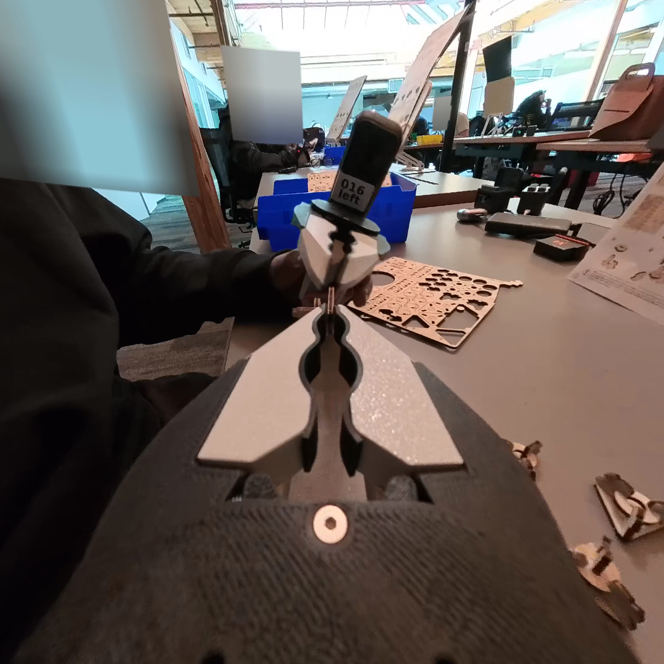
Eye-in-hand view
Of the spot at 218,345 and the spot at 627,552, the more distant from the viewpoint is the spot at 218,345.
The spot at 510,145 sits 84 in from the camera.
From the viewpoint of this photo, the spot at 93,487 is 8 in away.
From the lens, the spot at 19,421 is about 7 in away.
